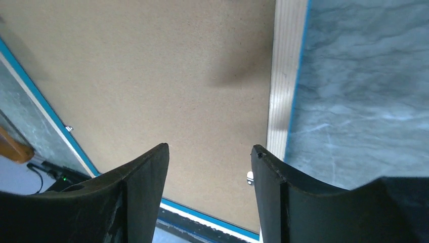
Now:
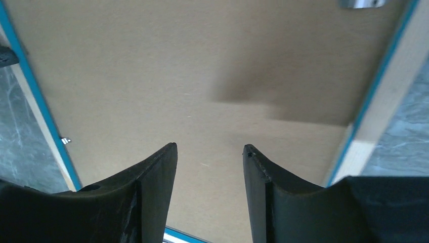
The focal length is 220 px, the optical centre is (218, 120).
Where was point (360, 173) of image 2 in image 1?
[316, 151]
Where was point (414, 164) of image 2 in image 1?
[364, 141]
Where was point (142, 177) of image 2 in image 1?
on the gripper
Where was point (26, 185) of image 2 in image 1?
[63, 165]
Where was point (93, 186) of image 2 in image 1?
on the gripper
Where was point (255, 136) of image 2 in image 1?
[212, 120]
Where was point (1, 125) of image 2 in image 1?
[31, 118]
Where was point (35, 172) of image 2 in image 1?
[65, 155]
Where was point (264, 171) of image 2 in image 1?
on the gripper
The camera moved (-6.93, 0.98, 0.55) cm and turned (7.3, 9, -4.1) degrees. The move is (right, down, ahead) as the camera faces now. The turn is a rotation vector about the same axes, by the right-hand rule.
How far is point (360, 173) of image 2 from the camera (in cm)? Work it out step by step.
Same point in image 1: (316, 151)
Lens distortion: small
Corrected for the turn = (316, 151) rotated by (-7.3, -9, 4.1) degrees = (276, 183)
Shift in x = 276 - 360 = -84 px
Pixels from centre = 276 - 218 = 58 px
Depth = (focal length · move right - pixels from centre · move ahead) / shift = (220 · (-6.93) - 58 · 0.55) / (-84) = (-1524.6 - 31.9) / (-84) = -1556.5 / (-84) = 18.5 cm
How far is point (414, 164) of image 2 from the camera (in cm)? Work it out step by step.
Same point in image 1: (364, 141)
Lens distortion: small
Corrected for the turn = (364, 141) rotated by (-7.3, -9, 4.1) degrees = (318, 175)
Shift in x = 318 - 414 = -96 px
Pixels from centre = 318 - 218 = 100 px
Depth = (focal length · move right - pixels from centre · move ahead) / shift = (220 · (-6.93) - 100 · 0.55) / (-96) = (-1524.6 - 55) / (-96) = -1579.6 / (-96) = 16.5 cm
